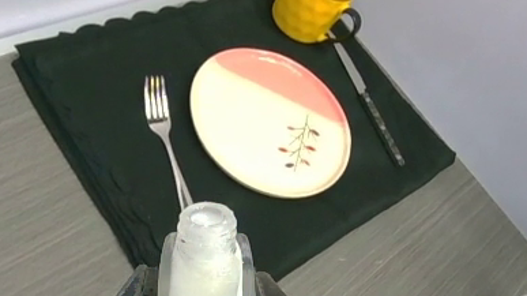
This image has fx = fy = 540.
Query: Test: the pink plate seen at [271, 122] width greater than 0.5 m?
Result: nope
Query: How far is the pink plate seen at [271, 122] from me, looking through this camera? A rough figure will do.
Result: 25 in
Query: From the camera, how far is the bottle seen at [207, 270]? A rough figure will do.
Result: 4 in
